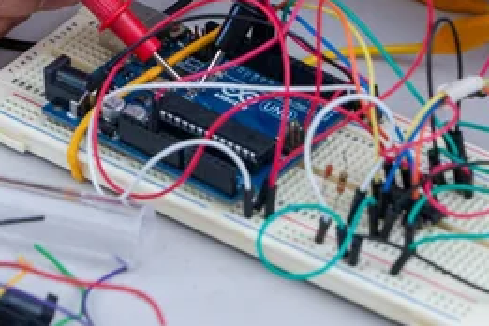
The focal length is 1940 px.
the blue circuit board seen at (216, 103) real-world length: 7.5 centimetres.
